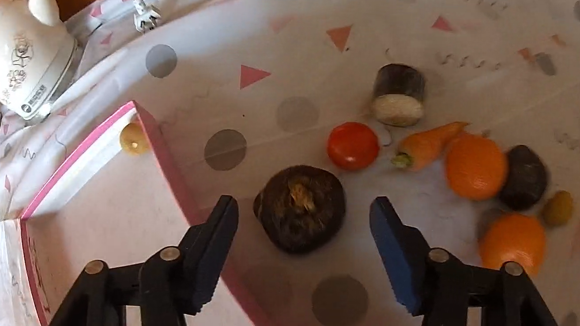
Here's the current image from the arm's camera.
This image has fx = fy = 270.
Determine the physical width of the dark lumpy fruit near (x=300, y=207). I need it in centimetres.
4.7 cm.

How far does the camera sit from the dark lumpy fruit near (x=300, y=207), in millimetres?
129 mm.

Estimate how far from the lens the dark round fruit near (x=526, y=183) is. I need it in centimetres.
12.0 cm.

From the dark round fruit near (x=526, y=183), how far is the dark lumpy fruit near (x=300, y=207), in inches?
5.4 in.

